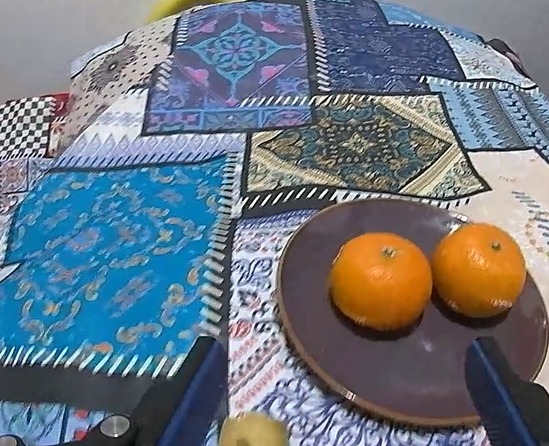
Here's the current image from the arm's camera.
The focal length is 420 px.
**Question:** How much extra depth does the surface at column 427, row 51 have over the surface at column 49, row 412? (in centimeters)
**Answer:** 33.4 cm

**Question:** does the dark brown plate located at column 401, row 373 sit closer to the lens than the surface at column 142, row 419 does
**Answer:** nope

**Question:** Is the distance from the camera to the blue patchwork cloth located at column 109, row 258 smaller than the distance from the camera to the surface at column 320, row 144?
**Answer:** yep

**Question:** Give me the depth of the surface at column 542, row 322. (in centimeters)
**Answer:** 24.7 cm

**Question:** If you measured from the camera, how much farther would the surface at column 125, row 4 be than the surface at column 169, row 300? (in centimeters)
**Answer:** 91.0 cm

**Question:** how far away is the surface at column 49, row 412 from the surface at column 169, row 300
(in centimeters)
**Answer:** 11.3 cm

**Question:** In three-dimensional space, how far apart are the dark brown plate located at column 401, row 373 and the blue patchwork cloth located at column 109, row 258? (in centimeters)
**Answer:** 22.9 cm

